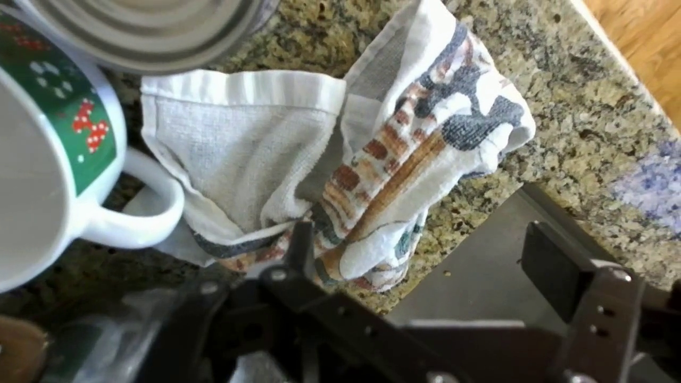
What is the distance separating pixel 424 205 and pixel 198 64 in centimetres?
12.2

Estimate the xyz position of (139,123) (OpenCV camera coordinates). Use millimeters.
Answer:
(-120, -40, 229)

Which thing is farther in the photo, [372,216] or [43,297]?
[43,297]

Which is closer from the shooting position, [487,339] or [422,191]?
[487,339]

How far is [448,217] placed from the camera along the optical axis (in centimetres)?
28.6

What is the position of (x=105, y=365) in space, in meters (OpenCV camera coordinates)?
(-0.111, 0.080, 0.182)

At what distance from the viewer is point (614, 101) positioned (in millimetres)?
263

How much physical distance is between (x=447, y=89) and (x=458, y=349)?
0.15m

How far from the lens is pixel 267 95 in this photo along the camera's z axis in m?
0.21

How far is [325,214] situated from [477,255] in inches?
14.05

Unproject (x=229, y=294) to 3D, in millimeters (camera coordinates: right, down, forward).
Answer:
(-32, 29, 109)

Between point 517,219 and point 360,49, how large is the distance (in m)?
0.35

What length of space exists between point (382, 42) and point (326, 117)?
0.06 meters

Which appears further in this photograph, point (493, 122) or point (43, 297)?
point (43, 297)

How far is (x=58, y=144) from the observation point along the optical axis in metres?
0.14

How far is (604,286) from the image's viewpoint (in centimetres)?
10.6

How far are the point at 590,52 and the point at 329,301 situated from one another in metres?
0.25

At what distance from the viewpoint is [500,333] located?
0.09m

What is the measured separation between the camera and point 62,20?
111mm

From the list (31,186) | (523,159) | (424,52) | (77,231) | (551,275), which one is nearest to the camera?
(551,275)

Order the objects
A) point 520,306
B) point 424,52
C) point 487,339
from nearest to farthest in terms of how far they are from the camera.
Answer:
point 487,339 < point 424,52 < point 520,306

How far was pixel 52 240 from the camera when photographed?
0.530 ft

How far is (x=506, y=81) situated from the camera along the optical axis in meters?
0.22
